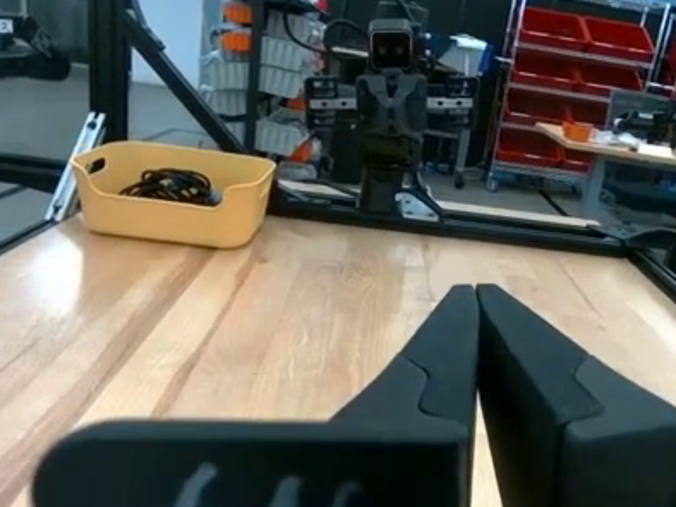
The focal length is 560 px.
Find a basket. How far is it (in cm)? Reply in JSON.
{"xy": [218, 226], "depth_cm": 58.7}
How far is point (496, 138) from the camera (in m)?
4.228
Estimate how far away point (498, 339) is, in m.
0.082
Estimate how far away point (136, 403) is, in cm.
35.1
